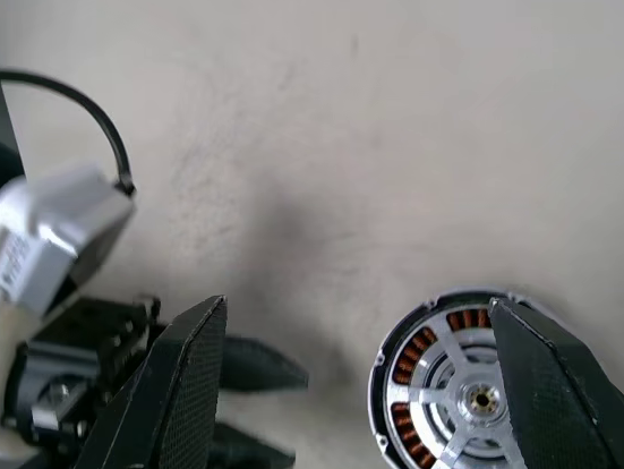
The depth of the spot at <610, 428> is 6.4 centimeters.
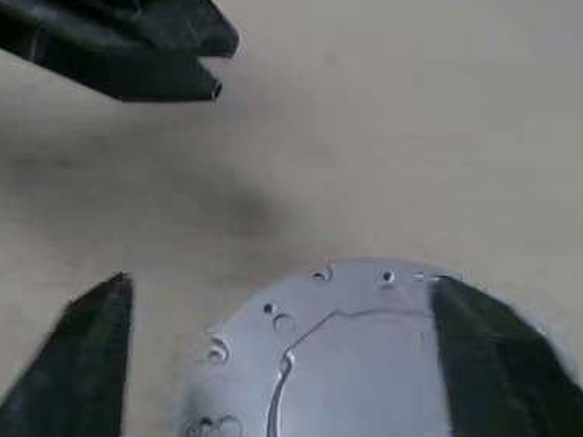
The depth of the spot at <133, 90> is 17.5 centimeters.
